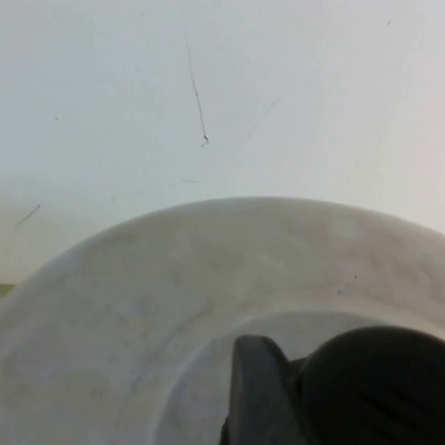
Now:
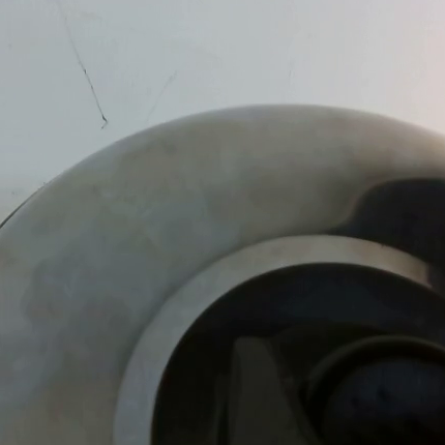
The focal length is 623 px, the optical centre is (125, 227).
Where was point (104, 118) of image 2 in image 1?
[205, 137]
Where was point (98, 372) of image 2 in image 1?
hidden
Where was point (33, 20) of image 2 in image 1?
[158, 47]
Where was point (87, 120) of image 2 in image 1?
[190, 138]
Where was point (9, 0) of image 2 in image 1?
[140, 29]
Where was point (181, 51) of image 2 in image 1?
[288, 80]
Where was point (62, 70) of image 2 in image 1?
[176, 92]
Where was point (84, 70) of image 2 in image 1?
[195, 93]
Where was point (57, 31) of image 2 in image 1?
[177, 57]
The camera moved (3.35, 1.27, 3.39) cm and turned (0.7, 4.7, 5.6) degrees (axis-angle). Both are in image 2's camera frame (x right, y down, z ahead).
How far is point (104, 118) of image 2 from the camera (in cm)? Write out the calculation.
In image 1: (205, 137)
Lens distortion: small
With the camera's turn undone = (205, 137) rotated by (-0.7, -4.7, -5.6) degrees = (145, 140)
Disparity in x = 145 - 104 = 41 px
Pixels from centre = 145 - 125 = 20 px
Depth = (focal length * move right - pixels from centre * move ahead) / disparity = (623 * 3.35 - 20 * 3.39) / 41 = (2087.05 - 67.8) / 41 = 2019.25 / 41 = 49.2 cm
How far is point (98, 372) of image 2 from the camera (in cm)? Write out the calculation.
In image 1: hidden, so can't triangulate
Depth by eye ≈ 14.8 cm
